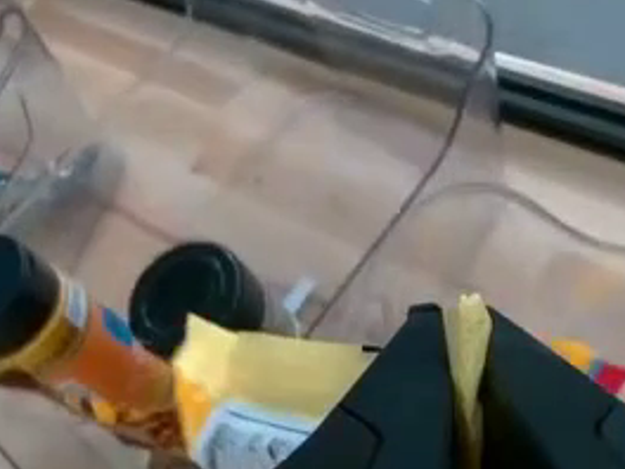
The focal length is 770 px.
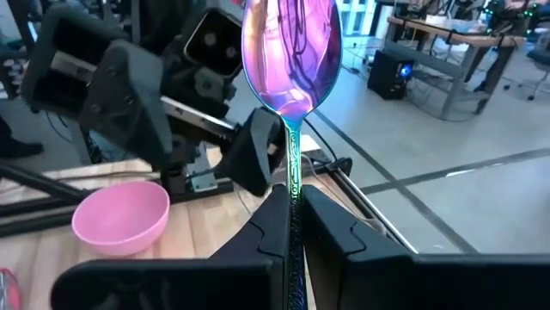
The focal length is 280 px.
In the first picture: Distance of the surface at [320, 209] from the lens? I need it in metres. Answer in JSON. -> {"answer_m": 0.410}
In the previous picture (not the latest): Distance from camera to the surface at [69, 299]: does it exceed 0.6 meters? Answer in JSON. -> {"answer": false}
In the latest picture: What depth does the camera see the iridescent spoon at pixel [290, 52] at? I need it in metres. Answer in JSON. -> {"answer_m": 0.114}
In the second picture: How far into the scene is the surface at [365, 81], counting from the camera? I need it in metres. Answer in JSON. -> {"answer_m": 4.010}
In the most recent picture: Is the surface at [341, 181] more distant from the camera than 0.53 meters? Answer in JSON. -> {"answer": true}
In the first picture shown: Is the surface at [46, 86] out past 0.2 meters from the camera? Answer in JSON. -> {"answer": true}
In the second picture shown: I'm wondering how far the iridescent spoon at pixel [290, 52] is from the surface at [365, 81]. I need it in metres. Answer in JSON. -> {"answer_m": 4.227}
